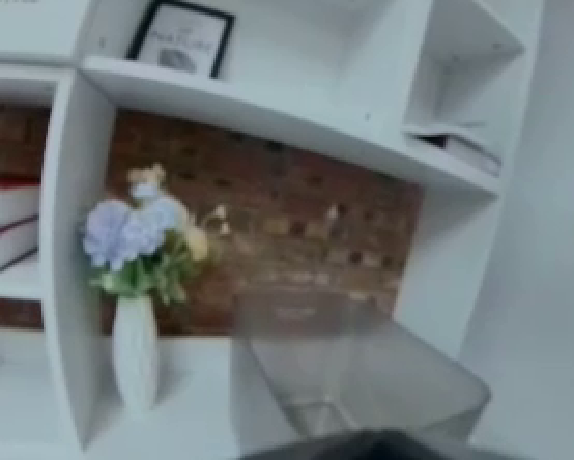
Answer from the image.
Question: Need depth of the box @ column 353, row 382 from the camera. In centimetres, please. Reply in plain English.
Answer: The z-distance from the camera to the box @ column 353, row 382 is 55.2 cm.

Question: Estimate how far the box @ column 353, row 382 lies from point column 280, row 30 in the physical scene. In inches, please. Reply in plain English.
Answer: The segment joining point column 280, row 30 and the box @ column 353, row 382 has a length of 28.0 in.

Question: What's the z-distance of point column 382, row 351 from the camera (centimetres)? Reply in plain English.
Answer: The z-distance from the camera to point column 382, row 351 is 49.0 cm.

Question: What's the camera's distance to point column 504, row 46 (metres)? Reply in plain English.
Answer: From the lens, point column 504, row 46 is about 0.518 m away.

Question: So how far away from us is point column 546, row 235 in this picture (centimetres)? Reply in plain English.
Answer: The depth of point column 546, row 235 is 65.7 cm.

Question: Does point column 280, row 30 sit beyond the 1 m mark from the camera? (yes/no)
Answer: no

